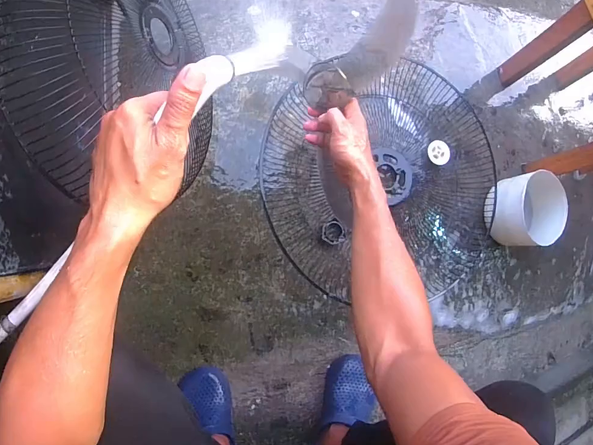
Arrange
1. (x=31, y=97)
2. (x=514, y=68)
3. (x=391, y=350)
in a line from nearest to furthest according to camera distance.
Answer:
(x=31, y=97) < (x=391, y=350) < (x=514, y=68)

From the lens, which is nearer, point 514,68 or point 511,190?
point 511,190

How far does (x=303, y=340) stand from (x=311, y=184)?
0.308m

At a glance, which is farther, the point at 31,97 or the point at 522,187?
the point at 522,187

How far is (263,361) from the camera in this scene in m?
0.707

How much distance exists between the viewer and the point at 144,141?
0.817ft

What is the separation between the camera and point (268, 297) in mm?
710

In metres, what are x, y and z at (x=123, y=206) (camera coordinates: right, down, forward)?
(-0.125, -0.010, 0.251)

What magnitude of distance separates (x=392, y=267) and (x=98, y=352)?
0.332m

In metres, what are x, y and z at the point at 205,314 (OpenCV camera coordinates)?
(-0.168, 0.180, 0.691)

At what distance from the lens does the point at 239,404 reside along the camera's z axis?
68.8cm

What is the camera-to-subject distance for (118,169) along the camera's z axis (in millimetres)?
251

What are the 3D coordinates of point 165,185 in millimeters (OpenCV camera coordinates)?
(-96, -27, 263)

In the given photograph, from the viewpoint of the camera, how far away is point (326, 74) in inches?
20.99

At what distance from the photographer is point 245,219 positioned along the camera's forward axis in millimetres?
713

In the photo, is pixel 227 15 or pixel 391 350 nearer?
pixel 391 350

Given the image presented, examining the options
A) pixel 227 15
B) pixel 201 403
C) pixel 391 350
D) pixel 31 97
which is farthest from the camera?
pixel 227 15

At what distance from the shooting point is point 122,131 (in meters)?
0.250

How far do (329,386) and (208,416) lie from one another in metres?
0.236

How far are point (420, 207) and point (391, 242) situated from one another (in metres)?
0.337

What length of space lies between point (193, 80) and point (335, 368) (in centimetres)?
62.4

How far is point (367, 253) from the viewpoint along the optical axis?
45.9 cm

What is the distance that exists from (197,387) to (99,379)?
435 millimetres
